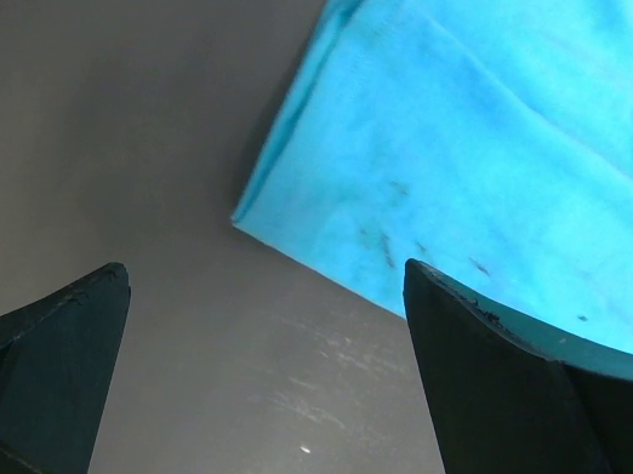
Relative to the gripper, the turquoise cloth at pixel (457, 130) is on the right.
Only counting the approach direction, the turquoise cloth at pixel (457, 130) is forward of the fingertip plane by 76 mm.
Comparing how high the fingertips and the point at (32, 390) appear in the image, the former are higher.
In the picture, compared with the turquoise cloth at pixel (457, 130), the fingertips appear lower.
